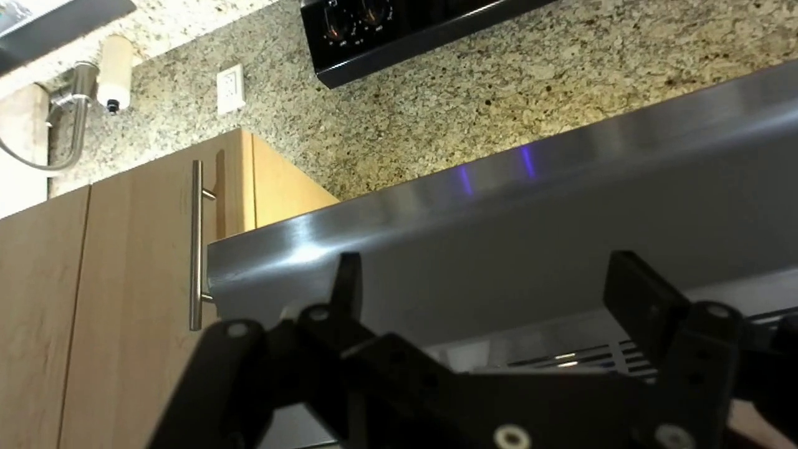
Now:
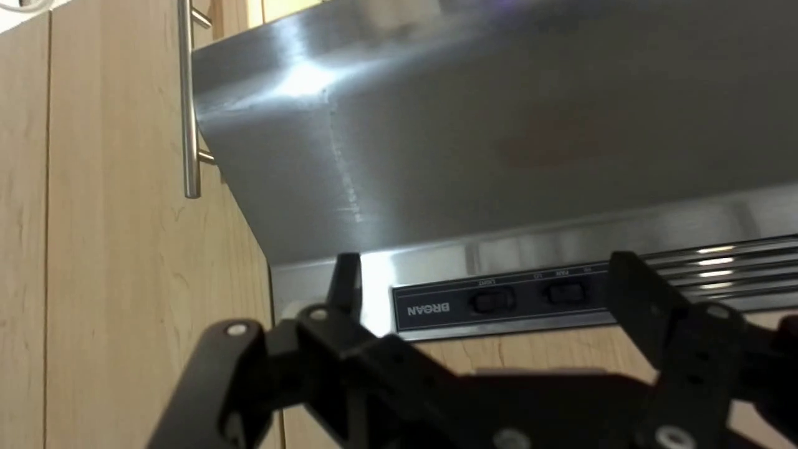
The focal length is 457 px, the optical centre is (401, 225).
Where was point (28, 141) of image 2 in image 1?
[61, 285]
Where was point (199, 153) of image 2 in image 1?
[202, 295]
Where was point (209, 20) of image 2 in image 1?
[216, 196]
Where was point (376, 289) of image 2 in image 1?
hidden
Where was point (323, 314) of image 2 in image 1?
on the gripper
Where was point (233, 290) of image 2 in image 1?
hidden
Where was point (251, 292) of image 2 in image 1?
hidden
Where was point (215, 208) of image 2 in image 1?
hidden
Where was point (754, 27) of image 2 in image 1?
[530, 231]
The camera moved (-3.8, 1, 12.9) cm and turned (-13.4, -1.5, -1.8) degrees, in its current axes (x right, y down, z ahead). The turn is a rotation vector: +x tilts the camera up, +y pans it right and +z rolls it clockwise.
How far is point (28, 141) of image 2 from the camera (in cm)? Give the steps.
Match in image 1: (61, 285)
Lens distortion: small
With the camera's turn undone = (61, 285) rotated by (13.4, 1.5, 1.8) degrees = (79, 167)
Disparity in x = 79 - 28 = 51 px
Pixels from centre = 79 - 401 = -322 px
Depth = (focal length * move right - pixels from centre * move ahead) / disparity = (457 * (-3.8) - (-322) * 12.9) / 51 = (-1736.6 - (-4153.8)) / 51 = 2417.2 / 51 = 47.4 cm
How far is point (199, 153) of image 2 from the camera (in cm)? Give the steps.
Match in image 1: (202, 295)
Lens distortion: small
With the camera's turn undone = (202, 295) rotated by (13.4, 1.5, 1.8) degrees = (217, 181)
Disparity in y = 181 - 153 = 28 px
Pixels from centre = 181 - 225 = -44 px
Depth = (focal length * move down - pixels from centre * move ahead) / disparity = (457 * 1 - (-44) * 12.9) / 28 = (457 - (-567.6)) / 28 = 1024.6 / 28 = 36.6 cm
